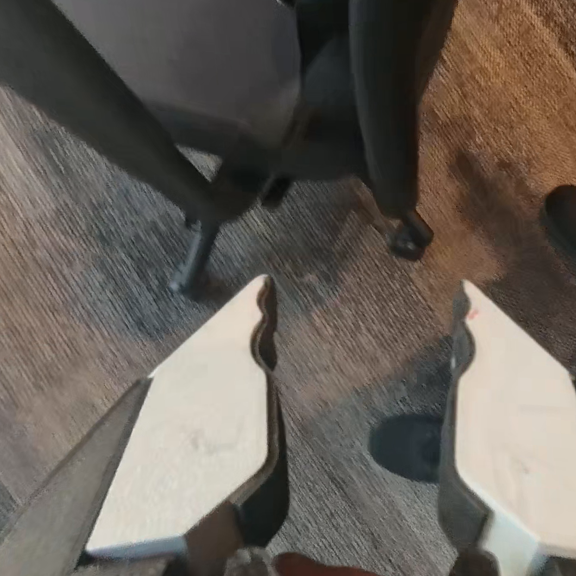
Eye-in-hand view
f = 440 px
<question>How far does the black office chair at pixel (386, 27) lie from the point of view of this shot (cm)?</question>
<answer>19.6 cm</answer>
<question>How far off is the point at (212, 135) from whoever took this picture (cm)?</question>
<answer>35.8 cm</answer>
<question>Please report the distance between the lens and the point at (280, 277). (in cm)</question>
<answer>79.9 cm</answer>
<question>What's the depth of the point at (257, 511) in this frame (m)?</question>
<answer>0.069 m</answer>
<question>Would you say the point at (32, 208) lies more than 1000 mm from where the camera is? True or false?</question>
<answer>False</answer>
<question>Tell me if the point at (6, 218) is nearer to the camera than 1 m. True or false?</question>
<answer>True</answer>
